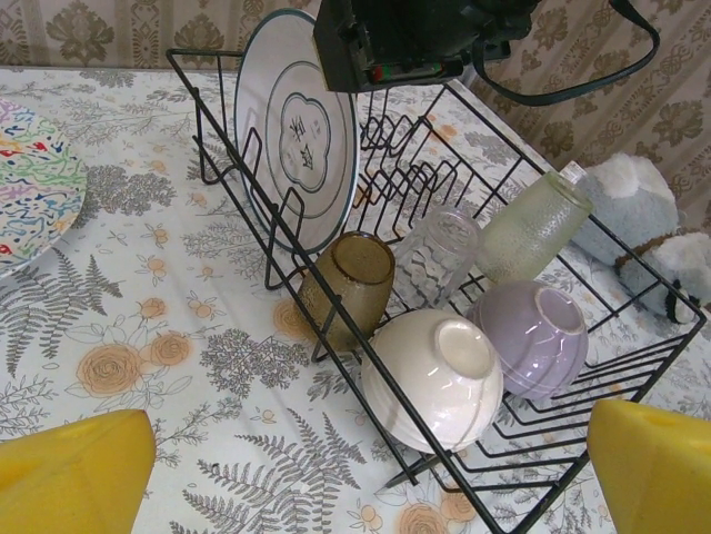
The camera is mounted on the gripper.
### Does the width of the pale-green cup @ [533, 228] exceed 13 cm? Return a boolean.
false

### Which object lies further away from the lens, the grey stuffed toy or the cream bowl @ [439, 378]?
grey stuffed toy

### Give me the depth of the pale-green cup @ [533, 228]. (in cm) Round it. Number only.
43

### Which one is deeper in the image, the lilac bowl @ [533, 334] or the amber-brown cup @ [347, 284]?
lilac bowl

